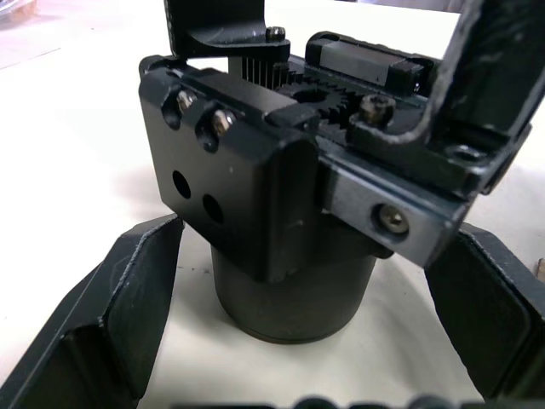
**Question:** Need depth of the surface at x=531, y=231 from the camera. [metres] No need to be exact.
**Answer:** 0.13

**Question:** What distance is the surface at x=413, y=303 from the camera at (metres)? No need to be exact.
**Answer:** 0.10

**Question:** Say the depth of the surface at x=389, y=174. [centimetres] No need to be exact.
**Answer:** 6

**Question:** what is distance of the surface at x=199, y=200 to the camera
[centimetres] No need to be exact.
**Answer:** 7

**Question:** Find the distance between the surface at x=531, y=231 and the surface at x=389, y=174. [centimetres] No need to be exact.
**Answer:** 12

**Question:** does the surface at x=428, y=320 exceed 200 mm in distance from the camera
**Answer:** No.

